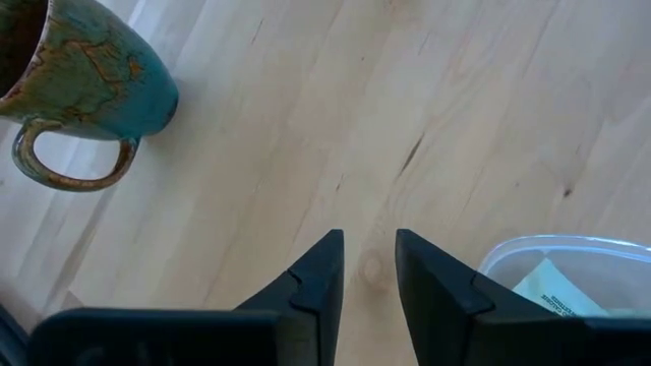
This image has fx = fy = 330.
Find the depth of the spot at pixel column 582, row 88.
Answer: approx. 18.8 cm
Compare the spot at pixel column 630, row 295 with the spot at pixel column 453, row 88: which one is closer to the camera?
Answer: the spot at pixel column 630, row 295
What's the range from the camera to the spot at pixel column 148, row 120?
Answer: approx. 26.7 cm
farther from camera: the spot at pixel column 362, row 324 or the spot at pixel column 529, row 313?
Answer: the spot at pixel column 362, row 324
